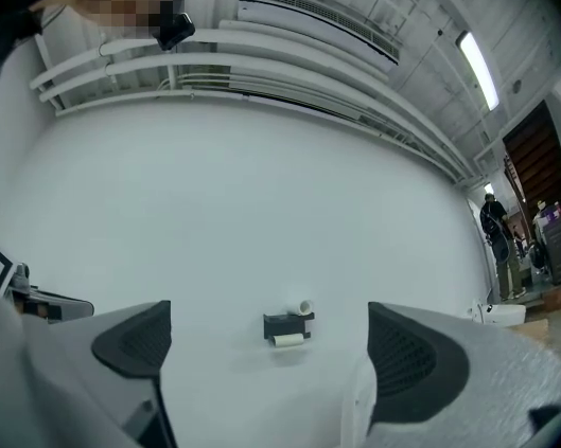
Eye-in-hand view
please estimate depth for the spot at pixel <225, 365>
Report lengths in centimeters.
42.7 cm
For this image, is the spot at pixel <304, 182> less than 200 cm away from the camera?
Yep
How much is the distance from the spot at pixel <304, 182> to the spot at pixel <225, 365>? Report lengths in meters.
0.934 m
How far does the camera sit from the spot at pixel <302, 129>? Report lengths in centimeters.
116.1 cm
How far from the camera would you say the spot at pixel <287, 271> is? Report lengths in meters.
0.647 m
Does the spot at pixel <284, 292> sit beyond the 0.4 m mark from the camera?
Yep
